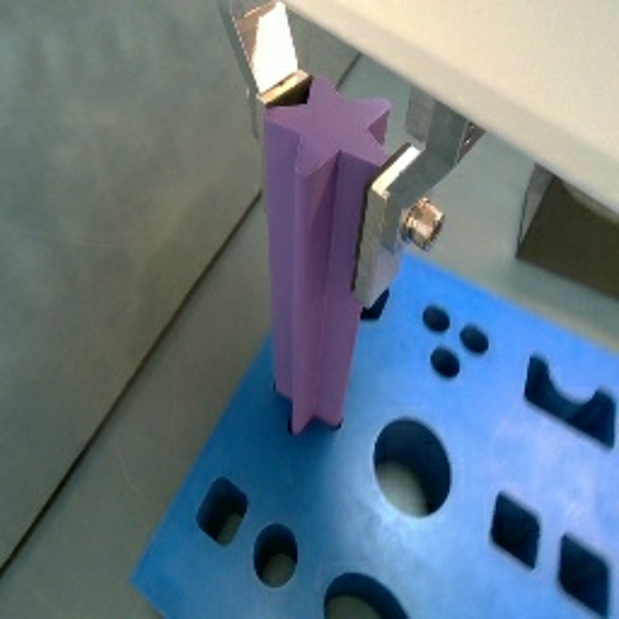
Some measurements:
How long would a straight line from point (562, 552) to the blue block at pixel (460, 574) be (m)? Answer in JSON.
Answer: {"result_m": 0.063}
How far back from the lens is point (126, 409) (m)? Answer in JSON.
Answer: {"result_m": 0.283}
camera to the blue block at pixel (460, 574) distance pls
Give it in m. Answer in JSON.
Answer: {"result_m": 0.184}
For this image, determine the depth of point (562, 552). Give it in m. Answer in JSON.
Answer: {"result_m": 0.200}
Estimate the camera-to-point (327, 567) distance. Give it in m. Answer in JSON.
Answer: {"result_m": 0.187}
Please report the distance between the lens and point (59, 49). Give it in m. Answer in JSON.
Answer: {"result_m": 0.272}
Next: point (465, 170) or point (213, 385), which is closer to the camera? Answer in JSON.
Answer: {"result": "point (213, 385)"}
